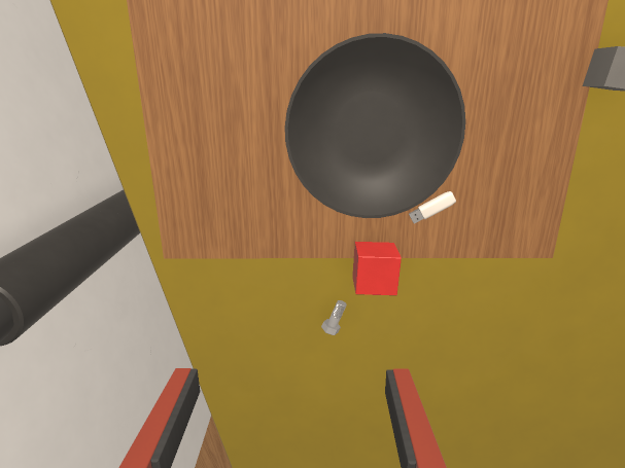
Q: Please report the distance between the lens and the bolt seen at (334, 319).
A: Somewhere near 480 mm.
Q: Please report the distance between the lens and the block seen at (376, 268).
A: Somewhere near 425 mm.
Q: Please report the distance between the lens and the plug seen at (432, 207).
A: Somewhere near 437 mm.
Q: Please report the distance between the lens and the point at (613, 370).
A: Somewhere near 519 mm.
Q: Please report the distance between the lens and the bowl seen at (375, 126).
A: Somewhere near 415 mm.
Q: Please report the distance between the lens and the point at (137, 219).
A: Somewhere near 456 mm.
